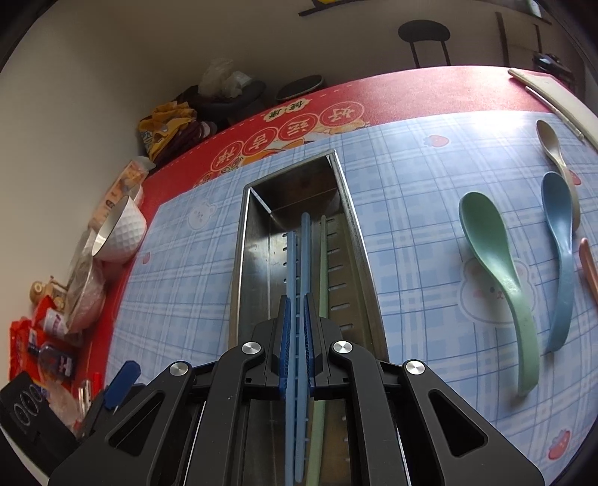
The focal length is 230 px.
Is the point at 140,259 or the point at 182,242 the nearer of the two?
the point at 182,242

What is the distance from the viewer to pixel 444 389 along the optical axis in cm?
5.1

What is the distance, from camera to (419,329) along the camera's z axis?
127mm

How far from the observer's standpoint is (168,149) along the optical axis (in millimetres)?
650

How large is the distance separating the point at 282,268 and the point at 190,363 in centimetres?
13.3

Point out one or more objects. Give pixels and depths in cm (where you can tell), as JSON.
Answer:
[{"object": "steel tray", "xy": [348, 209], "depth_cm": 15.1}, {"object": "green chopstick", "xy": [323, 269], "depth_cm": 18.1}, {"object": "blue chopsticks", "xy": [291, 278]}]

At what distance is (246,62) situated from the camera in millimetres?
846

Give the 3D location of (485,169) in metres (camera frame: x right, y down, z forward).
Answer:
(0.181, -0.075, 0.155)

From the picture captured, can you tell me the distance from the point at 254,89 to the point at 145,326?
98.4 centimetres

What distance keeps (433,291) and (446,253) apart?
3.1 cm

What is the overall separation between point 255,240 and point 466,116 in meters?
0.298

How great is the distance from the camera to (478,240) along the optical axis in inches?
4.86

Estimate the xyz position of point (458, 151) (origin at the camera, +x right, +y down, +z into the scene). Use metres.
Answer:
(0.168, -0.100, 0.179)

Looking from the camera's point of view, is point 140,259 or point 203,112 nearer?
point 140,259

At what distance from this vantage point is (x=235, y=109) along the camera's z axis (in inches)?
31.81

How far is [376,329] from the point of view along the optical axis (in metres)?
0.106

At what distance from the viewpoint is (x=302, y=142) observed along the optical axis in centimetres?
29.9

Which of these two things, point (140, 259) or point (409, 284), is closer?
point (409, 284)
